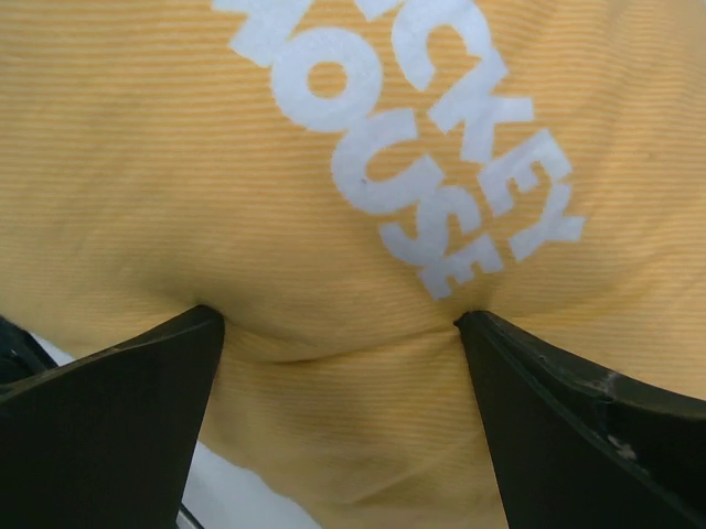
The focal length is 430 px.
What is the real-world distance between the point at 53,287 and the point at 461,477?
0.150 m

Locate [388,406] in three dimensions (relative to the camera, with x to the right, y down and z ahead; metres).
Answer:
(0.013, 0.047, 0.144)

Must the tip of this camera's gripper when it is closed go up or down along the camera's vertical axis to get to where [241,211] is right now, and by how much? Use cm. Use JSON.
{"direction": "up", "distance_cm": 3.3}

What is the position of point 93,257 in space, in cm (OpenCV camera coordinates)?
(-7.9, -0.2, 13.4)

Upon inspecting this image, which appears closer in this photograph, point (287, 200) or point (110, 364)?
point (110, 364)

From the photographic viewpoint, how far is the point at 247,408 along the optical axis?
6.07 inches

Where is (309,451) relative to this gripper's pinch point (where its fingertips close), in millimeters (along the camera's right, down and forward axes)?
(-12, 48, 5)

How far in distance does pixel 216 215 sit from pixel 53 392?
0.061m

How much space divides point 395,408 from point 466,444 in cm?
2.7

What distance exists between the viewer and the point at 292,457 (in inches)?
6.17

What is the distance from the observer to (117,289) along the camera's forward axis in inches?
5.48

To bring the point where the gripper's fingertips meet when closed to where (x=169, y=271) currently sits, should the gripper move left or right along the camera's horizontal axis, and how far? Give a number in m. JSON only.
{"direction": "left", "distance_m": 0.053}

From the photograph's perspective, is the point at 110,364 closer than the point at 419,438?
Yes

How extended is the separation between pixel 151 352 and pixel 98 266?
0.171 ft

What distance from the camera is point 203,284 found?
0.440ft

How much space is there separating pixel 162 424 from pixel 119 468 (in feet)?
0.065

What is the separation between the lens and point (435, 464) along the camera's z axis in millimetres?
146

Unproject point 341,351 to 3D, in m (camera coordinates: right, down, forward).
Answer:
(-0.003, 0.028, 0.140)

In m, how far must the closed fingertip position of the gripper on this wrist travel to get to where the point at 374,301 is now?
0.020

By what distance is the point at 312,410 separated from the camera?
5.84 inches

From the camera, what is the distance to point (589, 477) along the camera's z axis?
0.239 feet

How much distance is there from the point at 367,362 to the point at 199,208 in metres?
0.071

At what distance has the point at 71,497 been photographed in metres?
0.070

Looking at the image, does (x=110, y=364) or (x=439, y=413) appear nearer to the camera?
(x=110, y=364)

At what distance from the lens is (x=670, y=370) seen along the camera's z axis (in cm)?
13.8
